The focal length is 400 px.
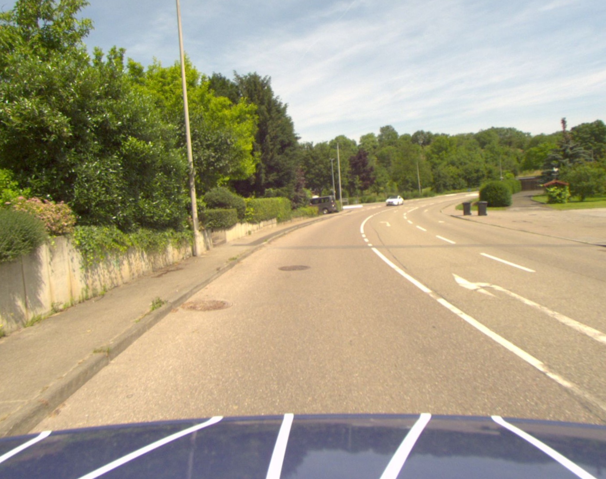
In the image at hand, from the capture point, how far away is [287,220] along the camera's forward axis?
89.1 ft

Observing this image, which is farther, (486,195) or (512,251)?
(486,195)

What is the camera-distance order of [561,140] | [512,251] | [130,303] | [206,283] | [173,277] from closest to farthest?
[130,303] < [206,283] < [173,277] < [512,251] < [561,140]

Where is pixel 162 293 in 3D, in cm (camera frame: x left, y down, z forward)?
(260, 98, 745)

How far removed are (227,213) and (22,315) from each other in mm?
10638

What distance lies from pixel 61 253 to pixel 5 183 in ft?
4.53

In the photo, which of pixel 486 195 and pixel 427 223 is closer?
pixel 427 223

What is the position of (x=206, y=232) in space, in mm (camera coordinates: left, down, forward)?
(3211, -247, 13299)

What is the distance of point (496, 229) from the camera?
859 inches

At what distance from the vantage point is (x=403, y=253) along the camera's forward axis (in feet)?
44.6

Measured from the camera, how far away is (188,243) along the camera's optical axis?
11040 millimetres

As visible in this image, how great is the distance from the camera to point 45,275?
5.43 meters

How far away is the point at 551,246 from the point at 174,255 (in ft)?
42.0

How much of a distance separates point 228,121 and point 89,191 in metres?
12.0

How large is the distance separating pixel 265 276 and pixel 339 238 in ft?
32.2

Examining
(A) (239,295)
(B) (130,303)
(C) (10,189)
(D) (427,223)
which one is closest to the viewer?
(C) (10,189)

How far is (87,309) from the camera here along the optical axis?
6.37 meters

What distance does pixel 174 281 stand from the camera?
27.8 ft

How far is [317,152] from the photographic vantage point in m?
77.3

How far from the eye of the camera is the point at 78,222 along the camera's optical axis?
6765mm

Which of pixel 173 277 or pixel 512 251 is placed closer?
pixel 173 277

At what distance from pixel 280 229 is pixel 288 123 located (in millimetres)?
9932

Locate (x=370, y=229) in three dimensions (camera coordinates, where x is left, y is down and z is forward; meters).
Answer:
(-3.93, -0.67, 24.11)
